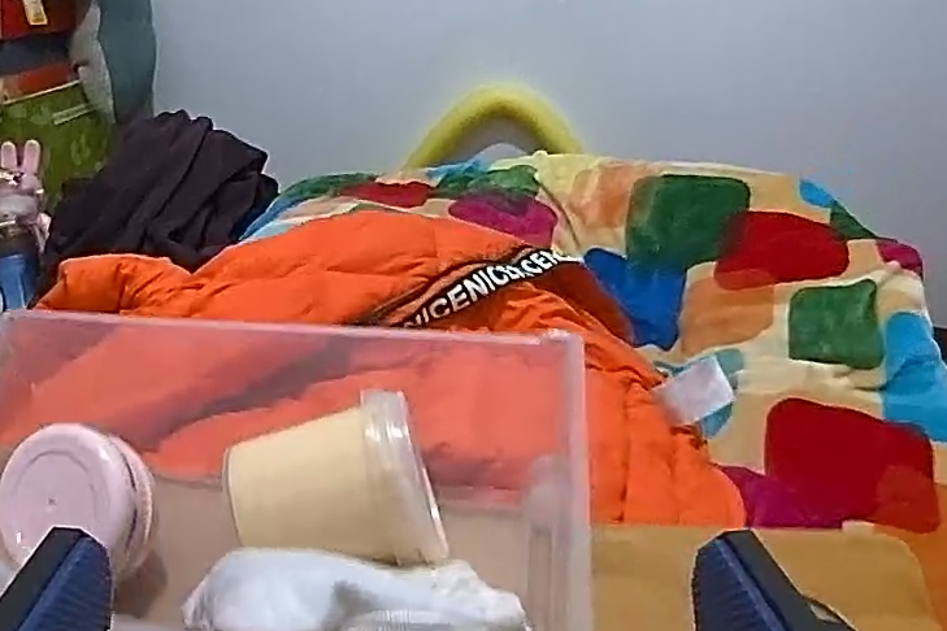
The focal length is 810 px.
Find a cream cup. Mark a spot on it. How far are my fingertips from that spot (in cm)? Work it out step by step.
Where the fingertips would meet: pixel (402, 550), depth ~ 12.9 cm
Cream cup: pixel (325, 484), depth ~ 25.9 cm
Ahead = object depth - fingertip depth = 25.9 - 12.9 = 13.0 cm
Right of the fingertips ~ -2.4 cm
Down from the fingertips ~ 1.4 cm
Distance = sqrt(ahead**2 + right**2 + down**2) = sqrt(13.0**2 + (-2.4)**2 + 1.4**2) = 13.3 cm
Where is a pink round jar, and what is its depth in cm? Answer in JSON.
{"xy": [66, 477], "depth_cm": 26.4}
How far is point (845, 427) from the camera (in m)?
0.598
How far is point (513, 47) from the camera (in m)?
1.717
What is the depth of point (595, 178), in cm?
106.3
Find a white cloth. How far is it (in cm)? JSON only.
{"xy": [333, 588], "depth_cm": 19.5}
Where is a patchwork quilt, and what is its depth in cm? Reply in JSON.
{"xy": [799, 296], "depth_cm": 73.0}
